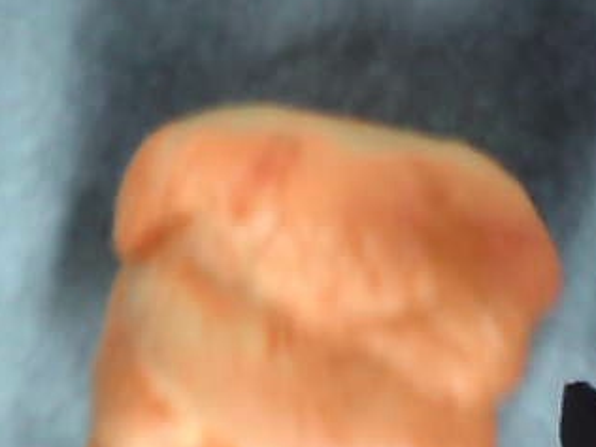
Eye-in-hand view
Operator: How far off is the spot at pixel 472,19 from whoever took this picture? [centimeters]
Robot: About 12.6 cm from the camera.
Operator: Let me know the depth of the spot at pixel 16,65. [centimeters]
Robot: I'd estimate 13.2 cm.
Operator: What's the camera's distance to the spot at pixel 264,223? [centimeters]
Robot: 10.0 cm or so.
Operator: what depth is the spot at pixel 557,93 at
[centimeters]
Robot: That's 12.8 cm.
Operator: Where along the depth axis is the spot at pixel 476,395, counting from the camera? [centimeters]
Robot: Approximately 10.2 cm.
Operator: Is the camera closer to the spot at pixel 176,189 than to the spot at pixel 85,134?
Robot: Yes
